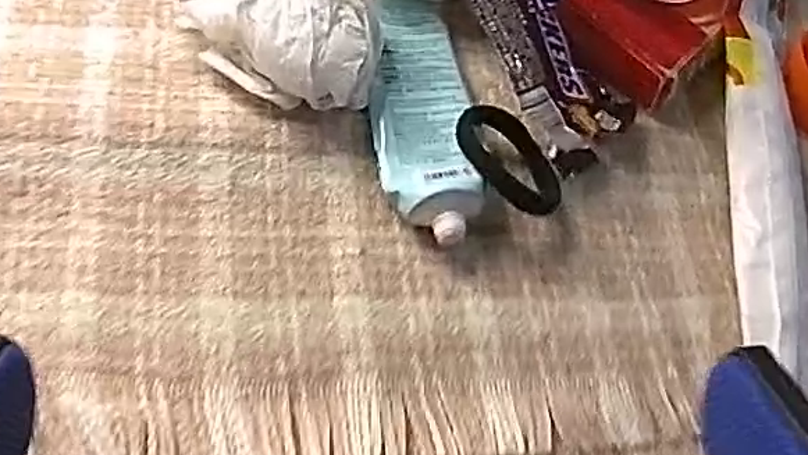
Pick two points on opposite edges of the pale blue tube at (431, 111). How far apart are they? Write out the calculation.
True span ≈ 3.3 cm
Opposite edges: (372, 122), (468, 105)
Apparent span = √((468 − 372)² + (122 − 105)²) = 97 px
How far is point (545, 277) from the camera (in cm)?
26.9
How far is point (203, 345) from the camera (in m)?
0.23
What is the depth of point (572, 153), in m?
0.29
